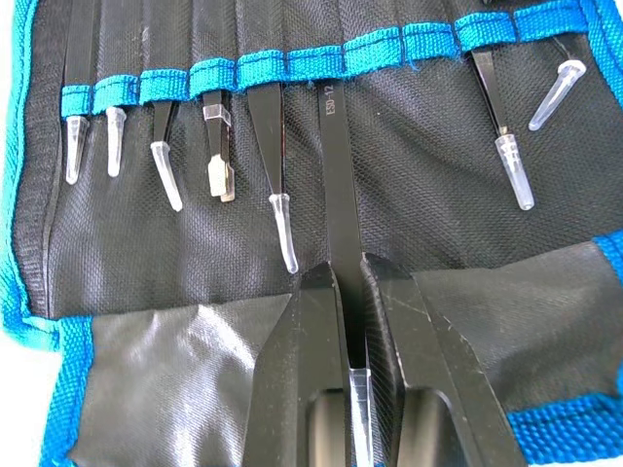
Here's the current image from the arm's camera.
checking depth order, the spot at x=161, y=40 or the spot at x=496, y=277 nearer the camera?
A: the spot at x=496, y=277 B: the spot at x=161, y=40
A
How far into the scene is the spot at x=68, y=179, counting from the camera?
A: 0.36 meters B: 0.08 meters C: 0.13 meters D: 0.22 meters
C
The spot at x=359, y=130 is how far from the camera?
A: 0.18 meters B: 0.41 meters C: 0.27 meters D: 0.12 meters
D
